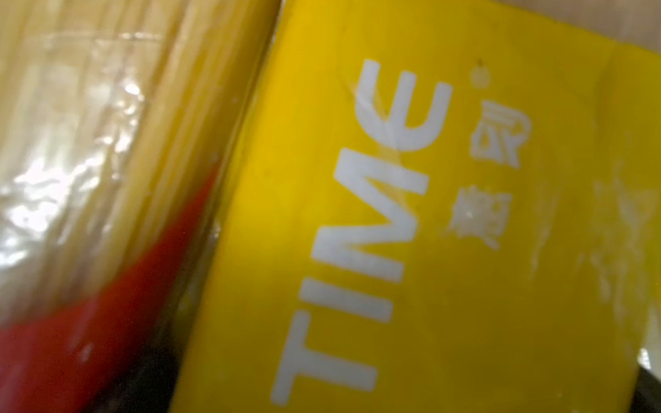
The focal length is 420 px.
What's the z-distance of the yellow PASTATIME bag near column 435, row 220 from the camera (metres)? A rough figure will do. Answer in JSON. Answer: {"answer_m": 0.07}
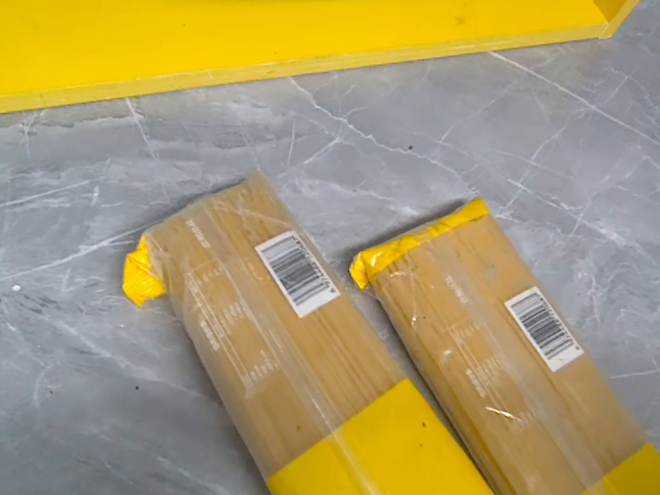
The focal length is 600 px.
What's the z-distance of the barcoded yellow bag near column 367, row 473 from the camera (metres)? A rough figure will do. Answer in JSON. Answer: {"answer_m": 0.23}
